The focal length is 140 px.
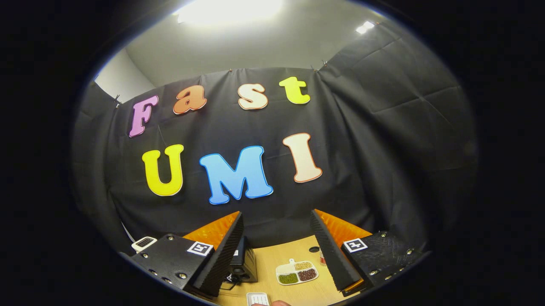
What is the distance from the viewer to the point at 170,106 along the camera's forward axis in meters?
0.635

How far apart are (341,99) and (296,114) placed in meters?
0.372

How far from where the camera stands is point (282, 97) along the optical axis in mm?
820

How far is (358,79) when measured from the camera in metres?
0.605

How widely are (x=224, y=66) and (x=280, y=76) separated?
634mm

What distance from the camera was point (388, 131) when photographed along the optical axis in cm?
50.7

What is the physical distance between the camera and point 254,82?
808 millimetres

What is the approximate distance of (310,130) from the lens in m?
0.792

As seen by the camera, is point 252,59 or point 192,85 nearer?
point 192,85

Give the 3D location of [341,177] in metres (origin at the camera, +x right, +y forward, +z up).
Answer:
(0.408, 0.731, -0.150)

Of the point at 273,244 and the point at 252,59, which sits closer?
the point at 273,244

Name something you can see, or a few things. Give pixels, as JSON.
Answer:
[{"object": "oven", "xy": [245, 265]}]

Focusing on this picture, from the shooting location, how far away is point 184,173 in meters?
0.588

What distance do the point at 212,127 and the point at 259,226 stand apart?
0.640 meters

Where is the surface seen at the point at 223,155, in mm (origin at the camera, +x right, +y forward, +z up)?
(-250, 655, 0)

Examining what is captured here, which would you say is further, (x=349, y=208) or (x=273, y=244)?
(x=349, y=208)

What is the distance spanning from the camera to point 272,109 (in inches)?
30.68

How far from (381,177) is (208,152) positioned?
94.4 centimetres
